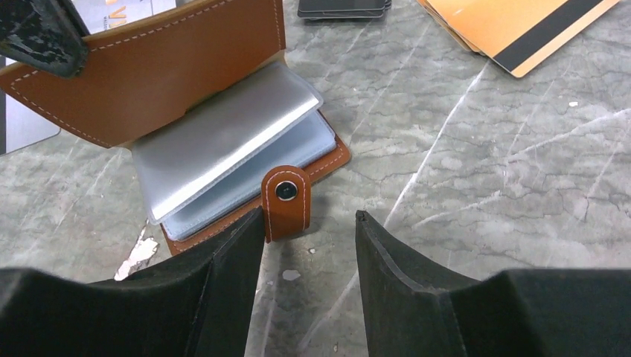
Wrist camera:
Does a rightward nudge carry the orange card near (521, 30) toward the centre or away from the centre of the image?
away from the centre
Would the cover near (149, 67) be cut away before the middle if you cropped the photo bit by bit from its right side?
no
